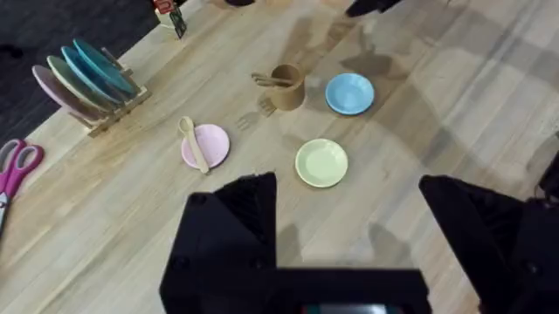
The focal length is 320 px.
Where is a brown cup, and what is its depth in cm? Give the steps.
Position in the image: (286, 96)
Edges: (285, 64), (285, 110)
Size in the image = 110 - 64 = 46 px
Physical size ≈ 7.2 cm
Distance from the camera = focal length * physical size / size in the image = 320 * 7.2 / 46 = 50.1 cm
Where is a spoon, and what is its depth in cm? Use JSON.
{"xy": [185, 123], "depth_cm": 54.9}
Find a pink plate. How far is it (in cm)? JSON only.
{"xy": [212, 138], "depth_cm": 52.7}
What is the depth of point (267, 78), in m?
0.502
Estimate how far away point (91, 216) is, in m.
0.503
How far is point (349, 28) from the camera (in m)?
0.590
